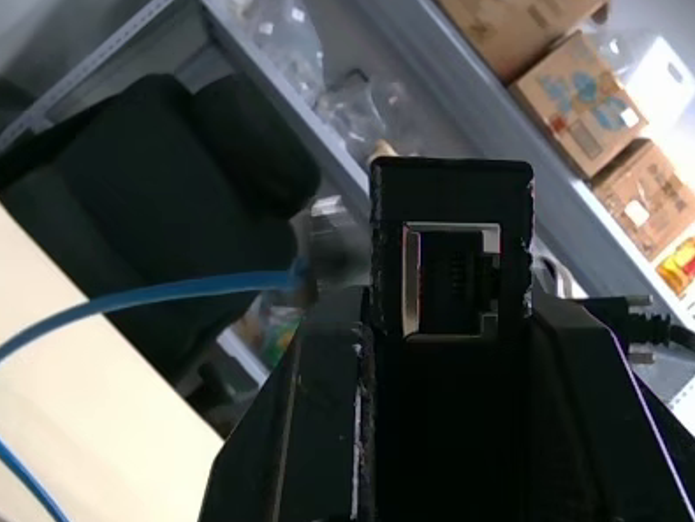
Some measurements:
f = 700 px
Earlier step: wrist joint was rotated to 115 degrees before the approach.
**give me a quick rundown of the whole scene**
A black gripper or tool with a metal-lined rectangular socket fills the lower middle of the view. Behind it are grey shelves with cardboard boxes and clear plastic items, plus a dark padded object that looks like a chair. A blue cable curves in from the left over a pale flat surface.

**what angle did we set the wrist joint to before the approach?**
The wrist joint was set to 115 degrees.

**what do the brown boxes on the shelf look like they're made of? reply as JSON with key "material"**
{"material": "cardboard"}

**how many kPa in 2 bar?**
2 bar is 200 kPa.

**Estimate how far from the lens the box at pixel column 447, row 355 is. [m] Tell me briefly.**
Approximately 0.087 m.

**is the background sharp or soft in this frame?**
Somewhat soft and blurry

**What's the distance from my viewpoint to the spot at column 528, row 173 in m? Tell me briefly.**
0.089 m, roughly.

